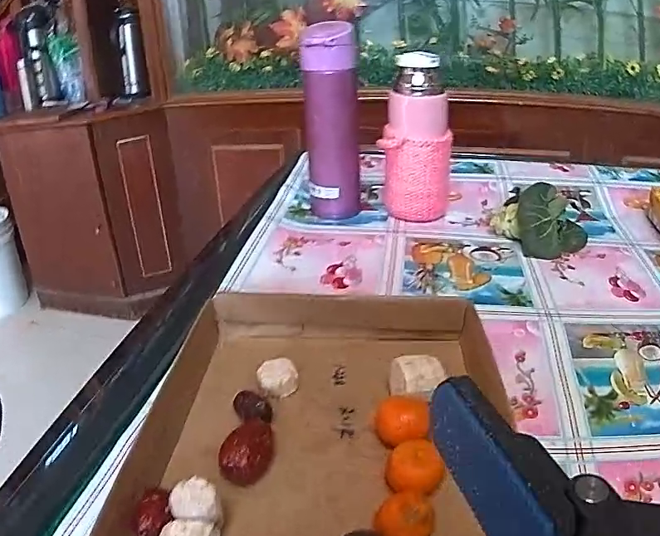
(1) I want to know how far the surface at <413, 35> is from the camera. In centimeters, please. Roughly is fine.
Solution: ~136 cm
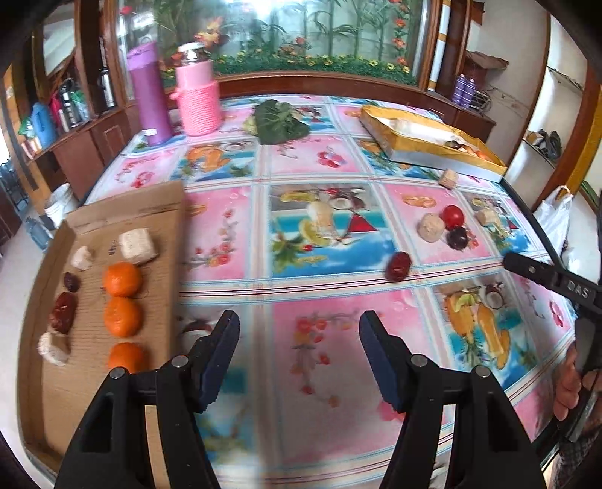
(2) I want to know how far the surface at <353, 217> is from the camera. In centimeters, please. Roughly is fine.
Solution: ~24 cm
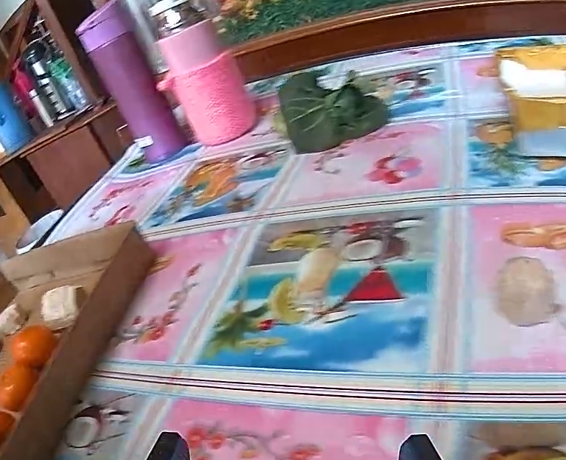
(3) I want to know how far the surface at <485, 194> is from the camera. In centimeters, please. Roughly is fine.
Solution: ~28 cm
